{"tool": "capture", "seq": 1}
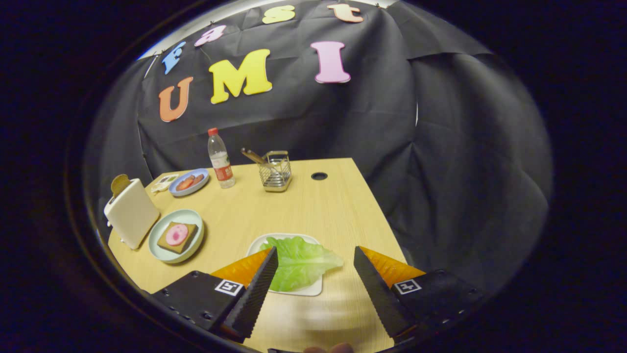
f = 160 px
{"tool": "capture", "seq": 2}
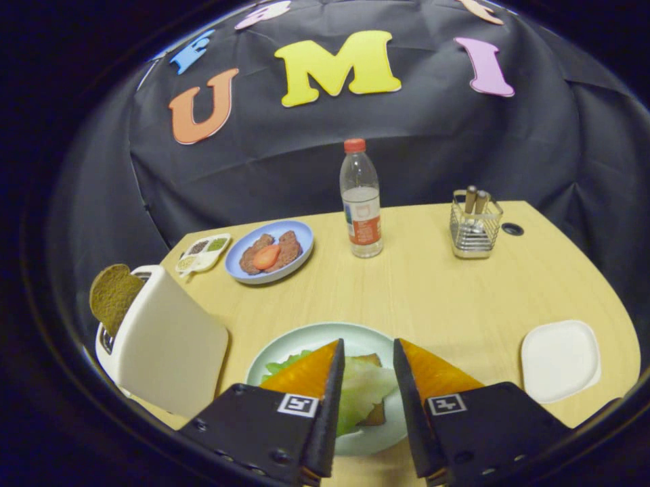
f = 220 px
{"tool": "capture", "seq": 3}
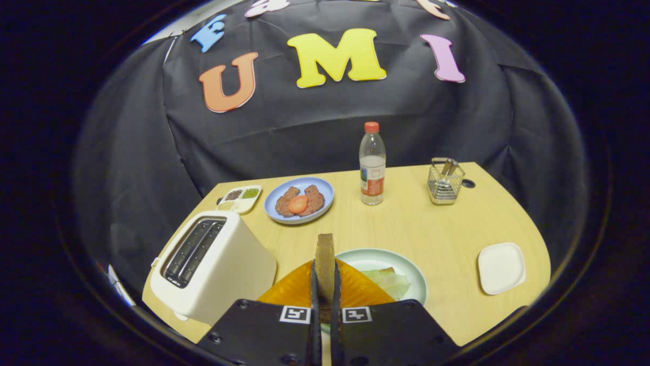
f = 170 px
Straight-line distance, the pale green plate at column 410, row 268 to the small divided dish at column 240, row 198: 0.56 meters.
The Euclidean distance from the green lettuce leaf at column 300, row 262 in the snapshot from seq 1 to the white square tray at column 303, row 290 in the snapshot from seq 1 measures 0.06 meters.
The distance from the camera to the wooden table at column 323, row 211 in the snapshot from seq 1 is 0.38 meters.
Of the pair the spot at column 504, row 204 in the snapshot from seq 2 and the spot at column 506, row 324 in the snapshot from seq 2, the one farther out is the spot at column 504, row 204 in the snapshot from seq 2.
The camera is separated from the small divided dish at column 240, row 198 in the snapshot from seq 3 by 0.55 meters.
